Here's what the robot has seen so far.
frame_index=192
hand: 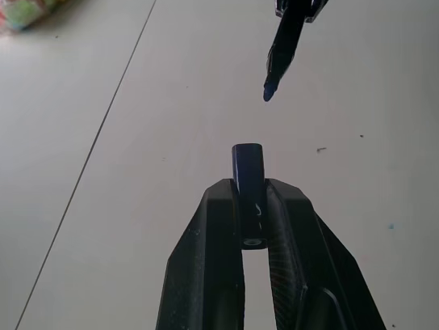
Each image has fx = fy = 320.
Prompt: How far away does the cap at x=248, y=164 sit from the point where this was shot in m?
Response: Approximately 0.101m.

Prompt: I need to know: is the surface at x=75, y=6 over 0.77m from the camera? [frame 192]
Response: No.

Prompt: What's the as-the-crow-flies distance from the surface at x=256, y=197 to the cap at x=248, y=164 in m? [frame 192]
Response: Approximately 0.012m.

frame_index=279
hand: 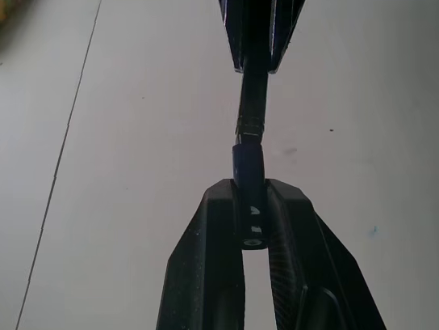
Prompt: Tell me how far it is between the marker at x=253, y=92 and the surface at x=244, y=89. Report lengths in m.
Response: Approximately 0.003m.

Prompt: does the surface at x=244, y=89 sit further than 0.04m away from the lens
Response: Yes.

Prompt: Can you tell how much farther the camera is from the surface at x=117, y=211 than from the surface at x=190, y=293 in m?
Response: Approximately 0.145m.

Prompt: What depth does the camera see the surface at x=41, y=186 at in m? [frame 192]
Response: Approximately 0.239m.

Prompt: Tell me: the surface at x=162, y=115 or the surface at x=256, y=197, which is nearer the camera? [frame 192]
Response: The surface at x=256, y=197.

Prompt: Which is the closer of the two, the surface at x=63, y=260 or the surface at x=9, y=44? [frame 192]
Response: The surface at x=63, y=260.

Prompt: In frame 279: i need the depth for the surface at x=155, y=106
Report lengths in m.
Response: Approximately 0.240m.

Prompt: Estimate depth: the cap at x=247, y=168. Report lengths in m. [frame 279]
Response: Approximately 0.101m.

